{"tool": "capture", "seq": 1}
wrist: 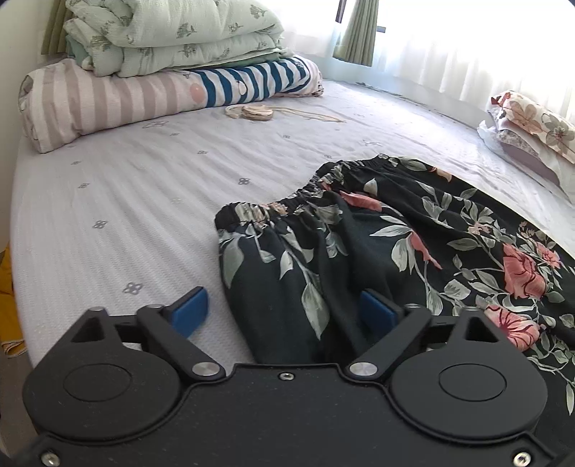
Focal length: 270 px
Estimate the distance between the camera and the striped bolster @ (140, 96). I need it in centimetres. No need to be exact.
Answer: 38
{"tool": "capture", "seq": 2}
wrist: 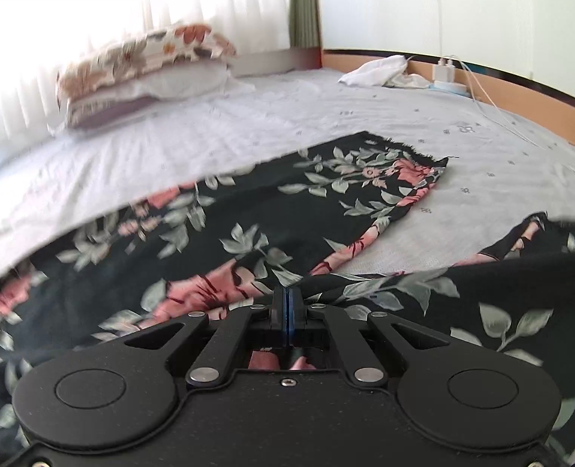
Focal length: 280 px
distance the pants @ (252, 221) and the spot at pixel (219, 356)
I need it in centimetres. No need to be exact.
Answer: 21
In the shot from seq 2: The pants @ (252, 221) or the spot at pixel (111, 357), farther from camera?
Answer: pants @ (252, 221)
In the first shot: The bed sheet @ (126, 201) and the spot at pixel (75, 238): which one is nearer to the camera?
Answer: spot at pixel (75, 238)
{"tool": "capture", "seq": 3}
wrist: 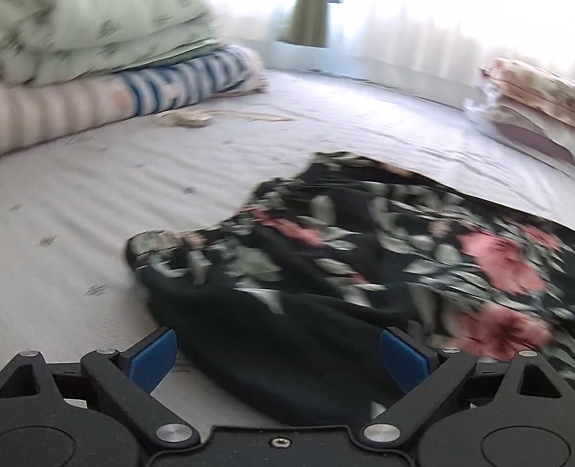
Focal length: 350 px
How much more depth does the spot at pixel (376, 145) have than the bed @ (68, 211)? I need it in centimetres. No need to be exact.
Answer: 33
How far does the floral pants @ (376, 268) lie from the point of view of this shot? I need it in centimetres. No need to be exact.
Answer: 27
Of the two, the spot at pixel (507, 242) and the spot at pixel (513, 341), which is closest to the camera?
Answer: spot at pixel (513, 341)
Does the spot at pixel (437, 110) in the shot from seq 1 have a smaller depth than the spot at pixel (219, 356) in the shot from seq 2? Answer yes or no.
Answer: no
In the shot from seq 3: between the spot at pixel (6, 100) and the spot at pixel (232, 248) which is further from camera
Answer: spot at pixel (6, 100)
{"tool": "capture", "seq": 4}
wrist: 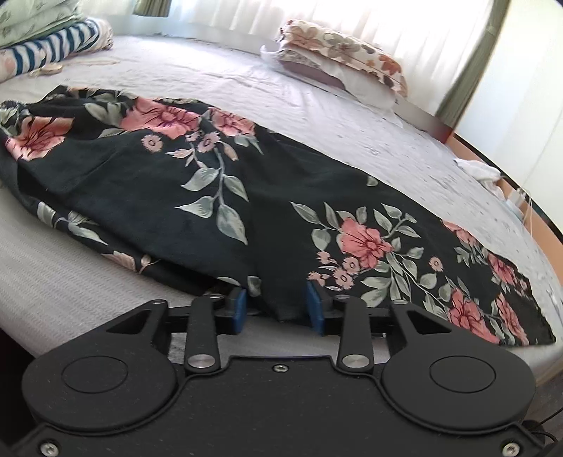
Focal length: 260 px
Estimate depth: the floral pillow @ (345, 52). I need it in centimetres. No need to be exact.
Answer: 107
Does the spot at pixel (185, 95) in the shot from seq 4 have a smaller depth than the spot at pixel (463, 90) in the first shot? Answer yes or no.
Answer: yes
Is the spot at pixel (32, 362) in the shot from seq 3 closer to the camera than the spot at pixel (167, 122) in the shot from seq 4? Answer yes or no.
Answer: yes
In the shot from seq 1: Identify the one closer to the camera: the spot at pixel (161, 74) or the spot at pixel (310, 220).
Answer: spot at pixel (310, 220)
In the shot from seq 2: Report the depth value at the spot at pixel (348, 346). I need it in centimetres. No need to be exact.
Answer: 7
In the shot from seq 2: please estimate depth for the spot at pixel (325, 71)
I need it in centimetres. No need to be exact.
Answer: 127
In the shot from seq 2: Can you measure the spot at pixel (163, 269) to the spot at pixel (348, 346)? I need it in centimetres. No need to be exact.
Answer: 20
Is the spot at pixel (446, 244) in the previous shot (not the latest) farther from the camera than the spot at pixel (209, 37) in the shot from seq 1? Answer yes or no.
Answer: no
